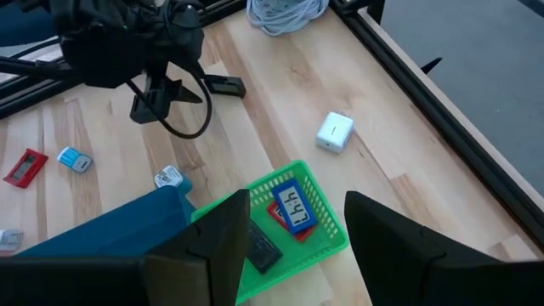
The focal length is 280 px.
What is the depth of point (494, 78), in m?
1.387
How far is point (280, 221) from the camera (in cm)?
35.2
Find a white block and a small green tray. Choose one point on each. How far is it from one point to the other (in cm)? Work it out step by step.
White block: pixel (336, 131), depth ≈ 37.7 cm
Small green tray: pixel (327, 223), depth ≈ 32.7 cm
Gap across the image ≈ 11.5 cm
Depth gap = 37.7 - 32.7 = 5.0 cm
Distance = sqrt(gap across the image^2 + depth gap^2) = sqrt(11.5^2 + 5.0^2) = 12.5 cm
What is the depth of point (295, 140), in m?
0.413
